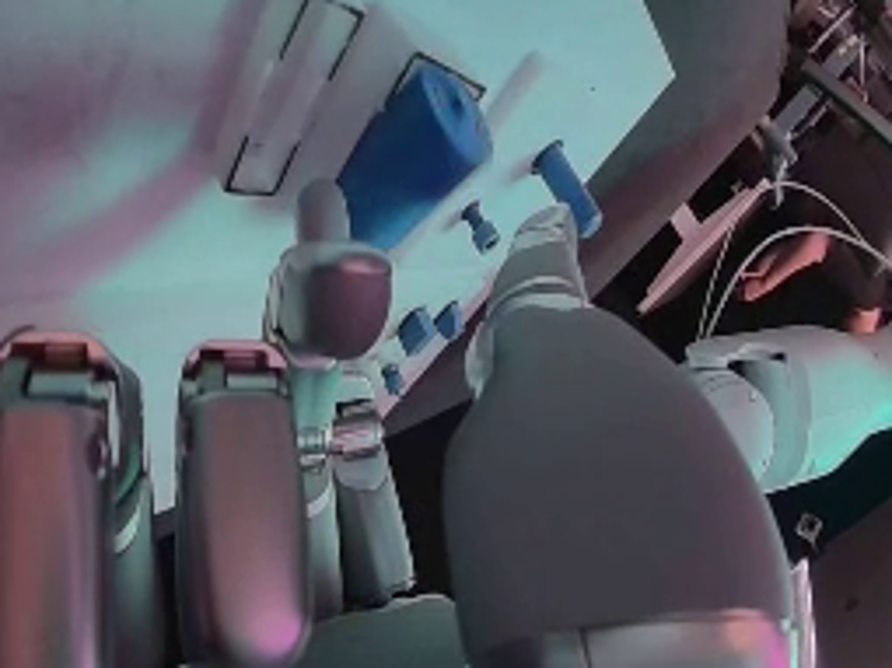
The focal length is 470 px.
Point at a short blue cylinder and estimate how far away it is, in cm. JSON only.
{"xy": [428, 138], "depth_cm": 12.8}
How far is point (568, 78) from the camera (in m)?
0.211
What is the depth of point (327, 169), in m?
0.145
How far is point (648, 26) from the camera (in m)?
0.220
